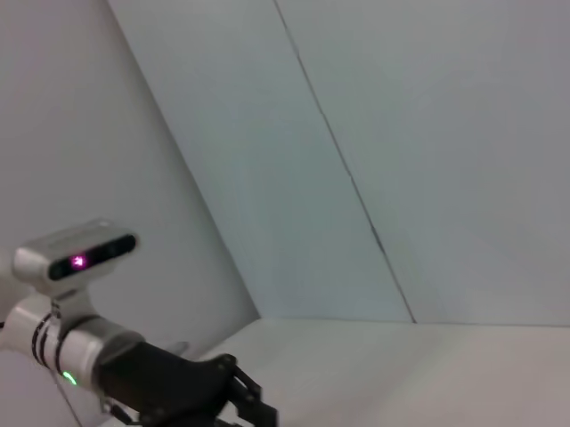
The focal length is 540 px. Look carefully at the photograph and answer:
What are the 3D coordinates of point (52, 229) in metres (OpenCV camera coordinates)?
(-0.396, 0.024, 0.901)

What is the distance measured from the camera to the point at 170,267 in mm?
1022

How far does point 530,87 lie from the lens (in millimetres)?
516

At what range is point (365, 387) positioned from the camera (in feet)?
2.087

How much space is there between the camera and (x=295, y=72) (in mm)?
725

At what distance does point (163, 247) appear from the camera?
101.6 centimetres

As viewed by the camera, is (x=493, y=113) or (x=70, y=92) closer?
(x=493, y=113)

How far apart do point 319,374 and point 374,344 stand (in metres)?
0.087

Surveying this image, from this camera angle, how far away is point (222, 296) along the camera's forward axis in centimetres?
107.1

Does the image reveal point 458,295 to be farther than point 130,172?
No

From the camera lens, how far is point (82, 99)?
93.9cm

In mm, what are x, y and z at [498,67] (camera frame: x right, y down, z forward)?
(201, -144, 530)

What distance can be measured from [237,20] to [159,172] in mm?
367

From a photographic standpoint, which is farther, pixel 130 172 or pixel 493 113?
pixel 130 172

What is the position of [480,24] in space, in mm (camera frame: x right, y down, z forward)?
(182, -184, 525)

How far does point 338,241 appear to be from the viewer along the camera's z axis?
0.799 metres

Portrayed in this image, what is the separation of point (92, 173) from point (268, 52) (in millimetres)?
403

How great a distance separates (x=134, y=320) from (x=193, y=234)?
7.66 inches

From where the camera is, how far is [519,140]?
1.782 ft

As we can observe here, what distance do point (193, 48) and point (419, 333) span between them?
21.30 inches

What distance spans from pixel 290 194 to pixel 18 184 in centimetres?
43.9
